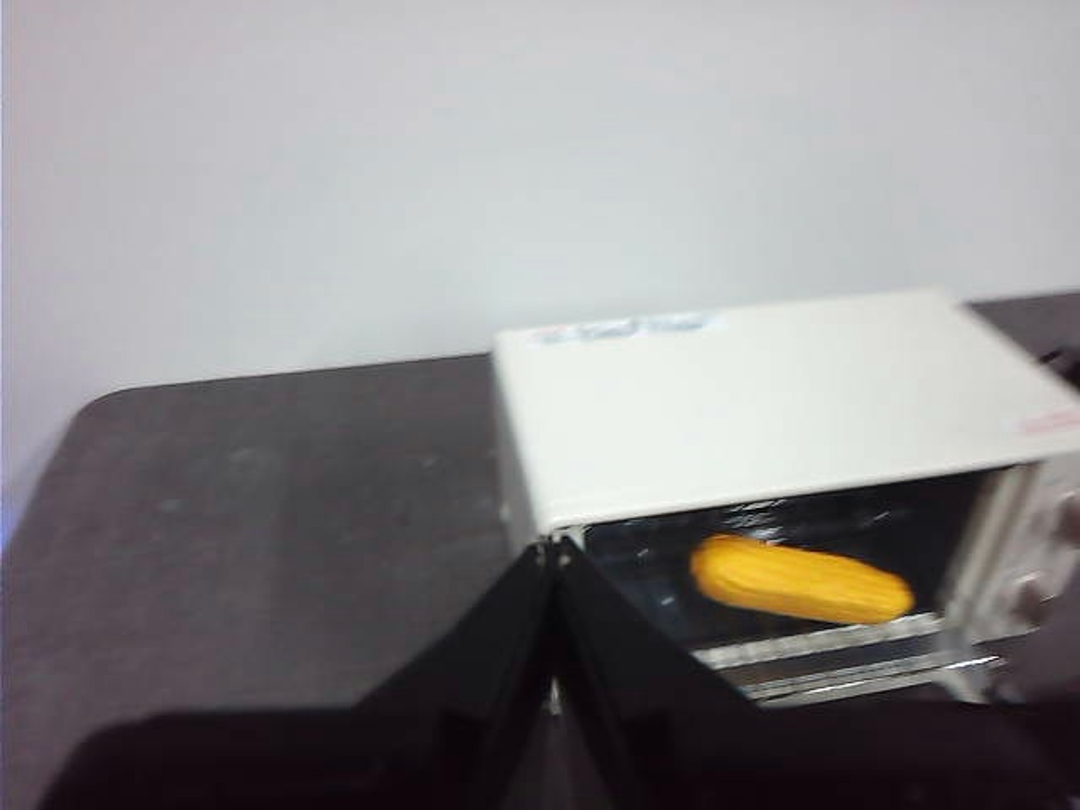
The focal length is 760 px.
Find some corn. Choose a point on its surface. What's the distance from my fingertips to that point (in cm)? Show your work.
Where the fingertips would meet: at (558, 590), depth ≈ 12.3 cm
Corn: at (800, 581), depth ≈ 47.7 cm
Forward = object depth − fingertip depth = 47.7 − 12.3 = 35.4 cm
Right of the fingertips ≈ 15.3 cm
Down from the fingertips ≈ 7.9 cm
Total distance = √(forward² + right² + down²) = √(35.4² + 15.3² + 7.9²) = 39.4 cm
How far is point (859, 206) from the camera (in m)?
0.877
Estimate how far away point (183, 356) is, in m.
0.845
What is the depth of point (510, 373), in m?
0.514
